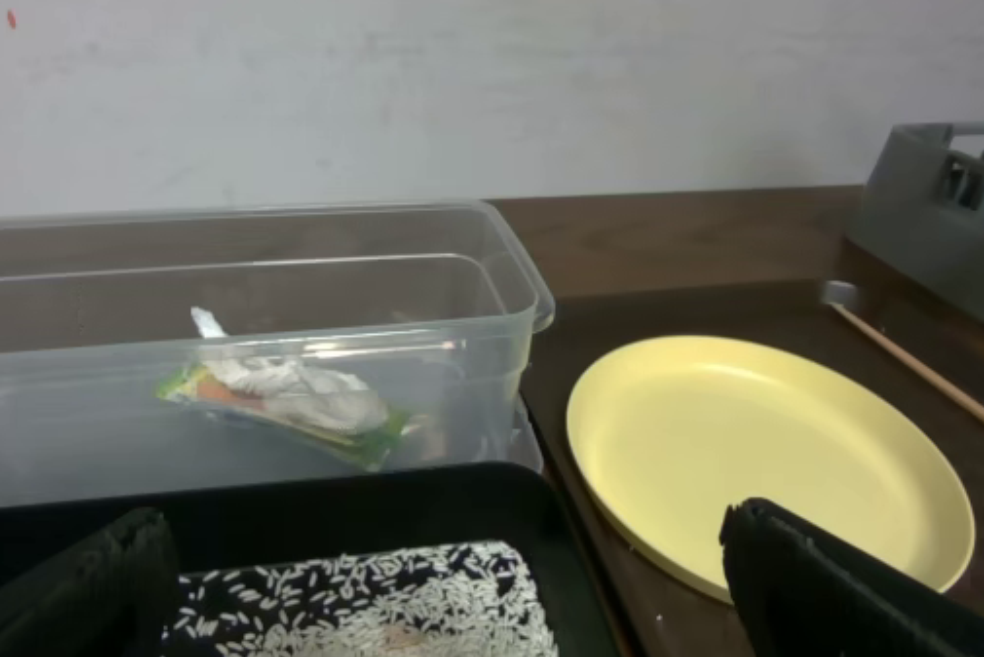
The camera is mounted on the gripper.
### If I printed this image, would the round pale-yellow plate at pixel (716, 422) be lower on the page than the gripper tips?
No.

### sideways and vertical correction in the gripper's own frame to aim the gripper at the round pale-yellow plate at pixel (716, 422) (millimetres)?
Right by 151 millimetres, down by 137 millimetres.

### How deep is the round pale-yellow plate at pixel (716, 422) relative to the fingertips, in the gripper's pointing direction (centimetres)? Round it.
Approximately 22 centimetres.

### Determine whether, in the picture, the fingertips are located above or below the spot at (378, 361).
Below.

